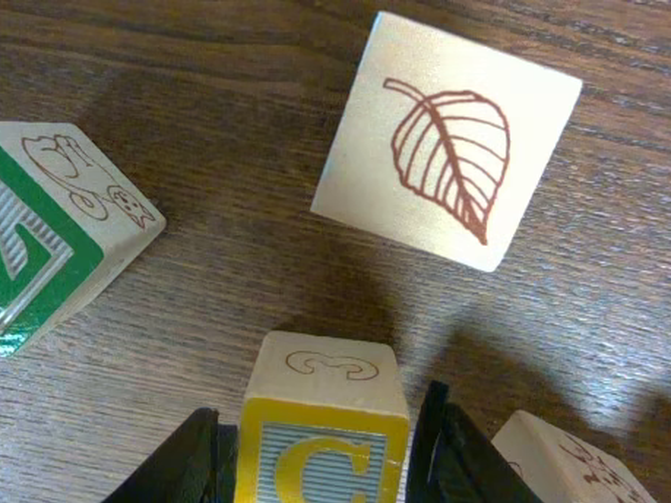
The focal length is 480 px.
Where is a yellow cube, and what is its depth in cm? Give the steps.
Location: (323, 415)
Endpoints: (242, 427), (405, 440)
Apparent size = sqrt((405 - 242)^2 + (440 - 427)^2) = 164 px
Actual size ≈ 2.7 cm
Distance = focal length * actual size / apparent size = 480 * 2.7 / 164 = 7.9 cm
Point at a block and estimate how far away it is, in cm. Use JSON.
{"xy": [25, 221], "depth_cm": 7.8}
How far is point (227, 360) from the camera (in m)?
0.116
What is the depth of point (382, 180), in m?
0.071
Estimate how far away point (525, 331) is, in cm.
10.7
